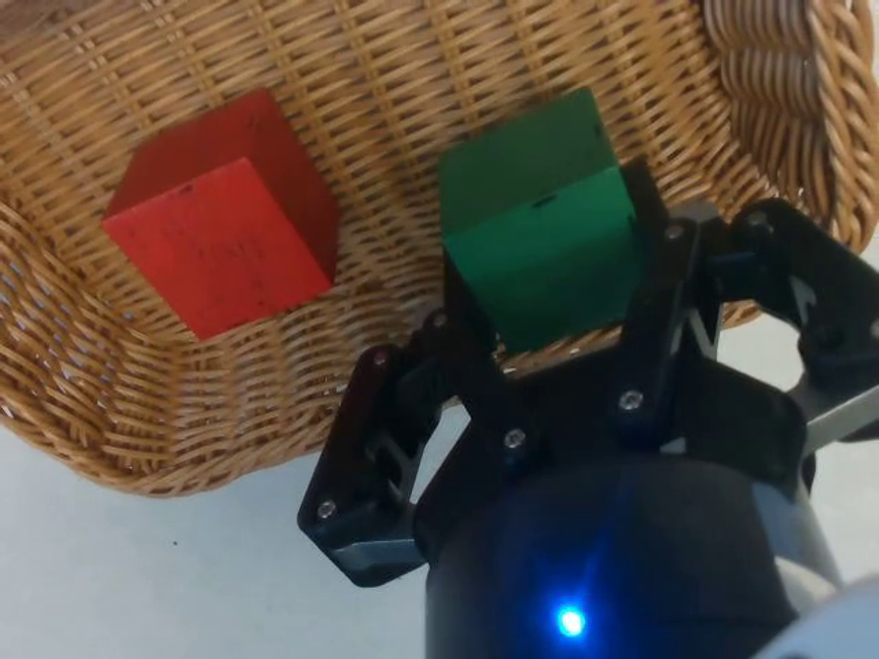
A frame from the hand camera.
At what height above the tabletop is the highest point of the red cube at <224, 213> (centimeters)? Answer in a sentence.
Measured up from the tabletop, the highest point of the red cube at <224, 213> is at 7.0 centimeters.
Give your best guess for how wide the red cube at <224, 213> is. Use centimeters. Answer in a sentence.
The red cube at <224, 213> is approximately 6.4 centimeters in width.
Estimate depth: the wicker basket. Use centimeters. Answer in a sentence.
The camera sees the wicker basket at a depth of 28.2 centimeters.
